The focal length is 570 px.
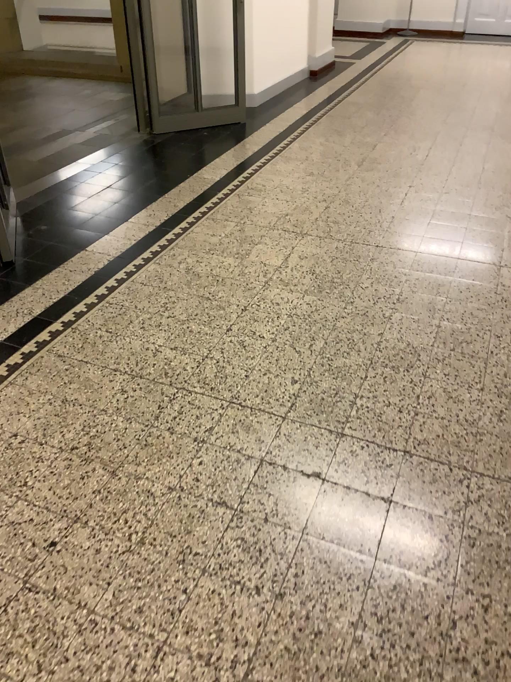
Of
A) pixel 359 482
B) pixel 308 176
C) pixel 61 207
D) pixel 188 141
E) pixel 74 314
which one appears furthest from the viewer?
pixel 188 141

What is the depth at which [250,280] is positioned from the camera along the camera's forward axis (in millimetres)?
2717

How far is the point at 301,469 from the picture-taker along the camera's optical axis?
1.74 metres

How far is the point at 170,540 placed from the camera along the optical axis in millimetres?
1540

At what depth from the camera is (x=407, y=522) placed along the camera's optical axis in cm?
158

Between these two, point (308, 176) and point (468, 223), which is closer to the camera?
point (468, 223)

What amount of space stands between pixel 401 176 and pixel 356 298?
1697 mm

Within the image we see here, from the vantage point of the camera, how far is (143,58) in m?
4.48

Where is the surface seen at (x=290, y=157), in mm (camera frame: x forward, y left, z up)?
(4242, -267, 1319)

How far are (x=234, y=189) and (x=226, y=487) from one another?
2449 millimetres

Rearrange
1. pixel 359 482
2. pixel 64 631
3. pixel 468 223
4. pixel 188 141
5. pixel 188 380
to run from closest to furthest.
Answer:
pixel 64 631 < pixel 359 482 < pixel 188 380 < pixel 468 223 < pixel 188 141

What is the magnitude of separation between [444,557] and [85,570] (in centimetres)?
94

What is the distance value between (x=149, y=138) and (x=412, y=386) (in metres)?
3.53

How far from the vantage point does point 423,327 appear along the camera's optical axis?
7.75 ft

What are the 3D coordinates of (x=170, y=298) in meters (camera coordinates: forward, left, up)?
(2.59, 0.38, 0.16)

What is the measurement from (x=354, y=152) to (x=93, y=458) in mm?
3355

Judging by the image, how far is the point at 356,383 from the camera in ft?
6.79

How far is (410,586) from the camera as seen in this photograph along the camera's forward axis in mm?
1426

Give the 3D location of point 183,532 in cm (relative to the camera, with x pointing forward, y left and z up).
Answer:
(156, 19, -55)

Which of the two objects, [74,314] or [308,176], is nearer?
[74,314]

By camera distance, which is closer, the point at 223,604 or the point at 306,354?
the point at 223,604

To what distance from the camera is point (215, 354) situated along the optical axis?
223 centimetres

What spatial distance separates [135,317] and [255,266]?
688mm
